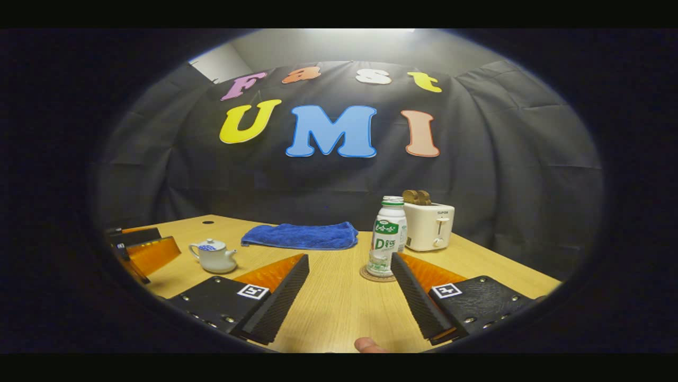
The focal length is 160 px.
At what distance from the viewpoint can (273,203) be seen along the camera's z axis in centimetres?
62.7

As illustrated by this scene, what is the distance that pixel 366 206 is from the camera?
609 mm

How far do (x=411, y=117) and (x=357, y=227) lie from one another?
59.4 centimetres

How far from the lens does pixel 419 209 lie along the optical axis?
38.0cm

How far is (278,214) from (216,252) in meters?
0.433

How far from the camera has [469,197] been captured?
56.5cm

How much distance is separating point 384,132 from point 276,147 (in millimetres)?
447

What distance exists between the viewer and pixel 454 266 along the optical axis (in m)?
0.263

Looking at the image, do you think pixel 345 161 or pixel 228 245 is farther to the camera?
pixel 345 161

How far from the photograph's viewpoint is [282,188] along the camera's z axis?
2.013 ft

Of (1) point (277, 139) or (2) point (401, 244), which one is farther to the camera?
(1) point (277, 139)

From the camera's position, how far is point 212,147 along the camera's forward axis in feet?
1.920

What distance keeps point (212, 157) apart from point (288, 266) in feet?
2.859

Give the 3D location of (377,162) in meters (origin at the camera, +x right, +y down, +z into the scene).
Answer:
(0.148, -0.178, 0.585)

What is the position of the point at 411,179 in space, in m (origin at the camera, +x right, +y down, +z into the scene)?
(0.290, -0.111, 0.589)

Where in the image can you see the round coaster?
(378,279)

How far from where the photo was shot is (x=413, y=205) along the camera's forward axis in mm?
422
